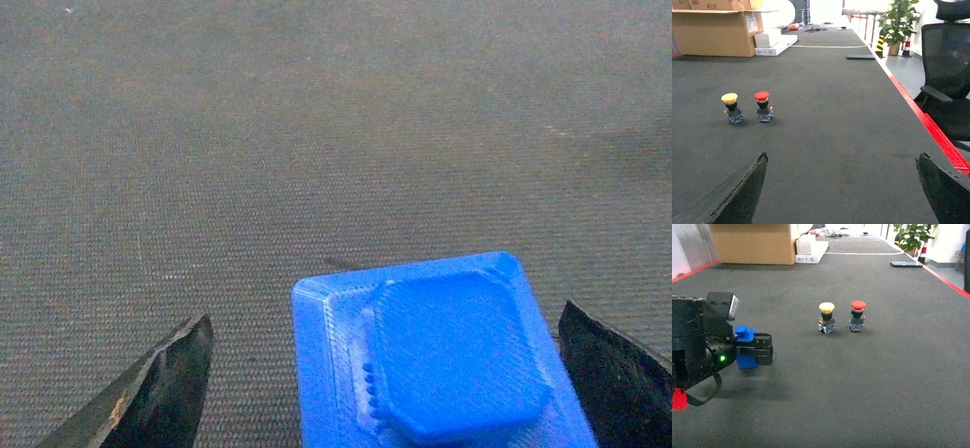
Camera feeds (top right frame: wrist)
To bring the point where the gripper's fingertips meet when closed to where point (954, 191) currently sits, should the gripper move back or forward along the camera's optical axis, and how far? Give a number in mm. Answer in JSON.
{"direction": "back", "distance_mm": 24}

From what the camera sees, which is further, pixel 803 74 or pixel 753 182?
pixel 803 74

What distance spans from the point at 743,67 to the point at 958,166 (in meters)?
0.971

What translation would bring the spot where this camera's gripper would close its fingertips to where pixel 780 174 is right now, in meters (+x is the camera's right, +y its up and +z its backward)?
(-0.095, -0.092, -0.264)

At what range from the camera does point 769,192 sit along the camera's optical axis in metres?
0.332

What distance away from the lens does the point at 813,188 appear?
1.114 feet

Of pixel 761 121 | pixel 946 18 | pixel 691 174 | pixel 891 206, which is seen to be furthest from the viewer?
pixel 946 18

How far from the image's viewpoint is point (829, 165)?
38.9 cm

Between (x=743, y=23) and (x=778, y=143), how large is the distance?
898mm

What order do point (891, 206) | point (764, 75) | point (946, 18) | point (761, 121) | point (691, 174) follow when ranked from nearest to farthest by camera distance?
point (891, 206) < point (691, 174) < point (761, 121) < point (764, 75) < point (946, 18)

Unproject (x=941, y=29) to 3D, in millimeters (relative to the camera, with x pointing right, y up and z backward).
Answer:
(837, 618, -1334)

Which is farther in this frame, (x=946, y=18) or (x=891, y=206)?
(x=946, y=18)

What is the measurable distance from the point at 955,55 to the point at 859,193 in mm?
1510

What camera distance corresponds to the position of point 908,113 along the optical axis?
59.0cm

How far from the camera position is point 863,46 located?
1.428m

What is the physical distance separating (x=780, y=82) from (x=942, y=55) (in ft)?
4.057

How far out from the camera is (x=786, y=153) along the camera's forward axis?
0.417m

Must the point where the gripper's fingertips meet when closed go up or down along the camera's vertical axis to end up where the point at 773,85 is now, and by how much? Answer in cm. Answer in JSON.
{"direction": "up", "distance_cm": 15.0}

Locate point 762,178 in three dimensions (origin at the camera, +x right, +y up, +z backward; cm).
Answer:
(-3.1, -3.1, -9.3)

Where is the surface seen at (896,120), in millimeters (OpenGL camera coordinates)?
(210, -14, -548)

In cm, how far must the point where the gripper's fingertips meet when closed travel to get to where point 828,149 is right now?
33.5

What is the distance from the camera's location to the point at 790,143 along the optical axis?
0.448 m

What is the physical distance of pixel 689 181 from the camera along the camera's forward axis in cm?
34.8

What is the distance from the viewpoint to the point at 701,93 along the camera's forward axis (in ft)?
2.279

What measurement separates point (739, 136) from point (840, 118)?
27.6cm

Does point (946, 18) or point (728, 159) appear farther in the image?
point (946, 18)

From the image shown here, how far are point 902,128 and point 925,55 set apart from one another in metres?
1.072
